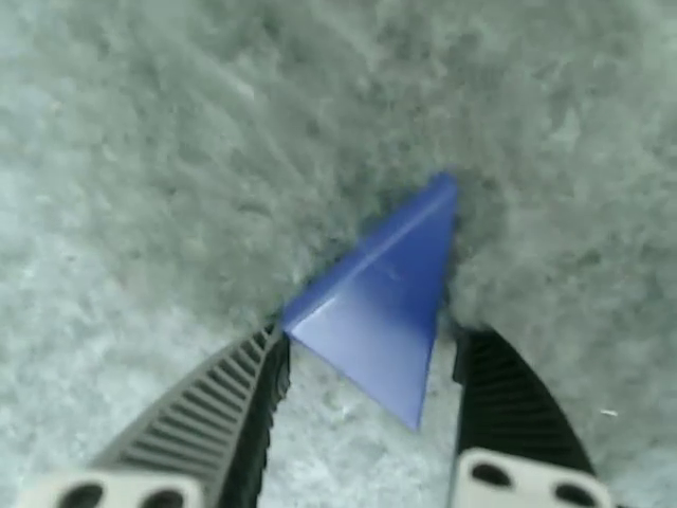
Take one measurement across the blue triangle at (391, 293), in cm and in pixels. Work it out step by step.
True size ≈ 2.7 cm
Edge pixels: (317, 280), (439, 302)
Size in the image = √((439 − 317)² + (302 − 280)²) = 124 px
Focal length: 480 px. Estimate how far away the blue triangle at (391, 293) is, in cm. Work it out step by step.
Distance = focal length × true size / size in the image = 480 × 2.7 / 124 = 10.5 cm
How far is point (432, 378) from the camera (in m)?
0.13
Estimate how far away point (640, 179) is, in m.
0.10
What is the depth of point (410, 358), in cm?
11.2
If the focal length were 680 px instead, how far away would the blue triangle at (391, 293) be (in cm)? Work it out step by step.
Distance = focal length × true size / size in the image = 680 × 2.7 / 124 = 14.8 cm
